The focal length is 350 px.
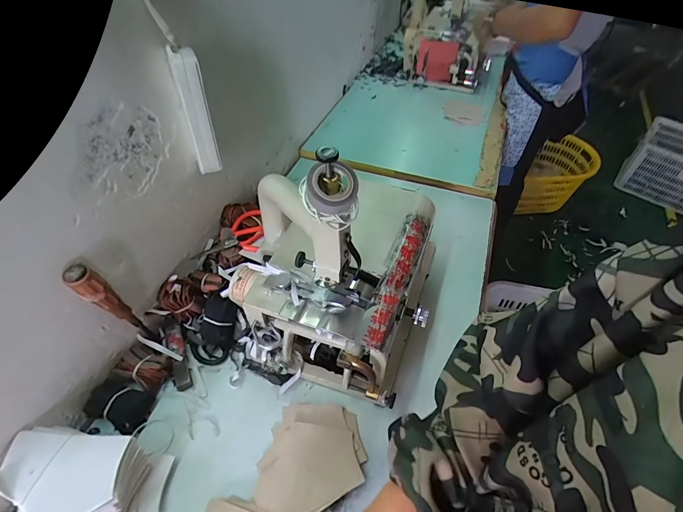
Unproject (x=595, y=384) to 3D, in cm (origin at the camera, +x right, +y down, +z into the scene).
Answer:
(17.2, 8.7, 22.2)

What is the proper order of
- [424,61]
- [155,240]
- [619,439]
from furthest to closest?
[424,61], [155,240], [619,439]

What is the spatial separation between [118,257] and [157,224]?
0.081m

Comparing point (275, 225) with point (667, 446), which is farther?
point (275, 225)

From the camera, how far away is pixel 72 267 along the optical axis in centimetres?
45.8

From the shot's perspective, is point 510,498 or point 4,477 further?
point 4,477

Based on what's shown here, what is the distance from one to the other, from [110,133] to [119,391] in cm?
37.7

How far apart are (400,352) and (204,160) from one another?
1.501 feet

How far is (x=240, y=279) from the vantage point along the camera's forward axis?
0.548 m

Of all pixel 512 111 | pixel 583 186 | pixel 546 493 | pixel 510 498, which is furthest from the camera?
pixel 583 186

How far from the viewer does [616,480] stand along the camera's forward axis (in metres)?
0.187

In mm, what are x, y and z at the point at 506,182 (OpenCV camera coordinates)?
(621, -273, 1298)

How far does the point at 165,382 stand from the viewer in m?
0.585

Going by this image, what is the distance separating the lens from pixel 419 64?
52.16 inches

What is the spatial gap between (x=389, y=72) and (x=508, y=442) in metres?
1.361

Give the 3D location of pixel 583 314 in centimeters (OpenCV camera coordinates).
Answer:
(19.1, 4.7, 26.3)

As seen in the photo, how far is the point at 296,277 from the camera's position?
1.734 ft

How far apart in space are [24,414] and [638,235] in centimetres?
277.7

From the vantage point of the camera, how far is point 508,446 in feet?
1.012

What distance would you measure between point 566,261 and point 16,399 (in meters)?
2.083

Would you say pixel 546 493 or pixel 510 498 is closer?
pixel 546 493

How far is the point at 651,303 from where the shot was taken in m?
0.216

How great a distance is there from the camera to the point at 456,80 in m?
1.348
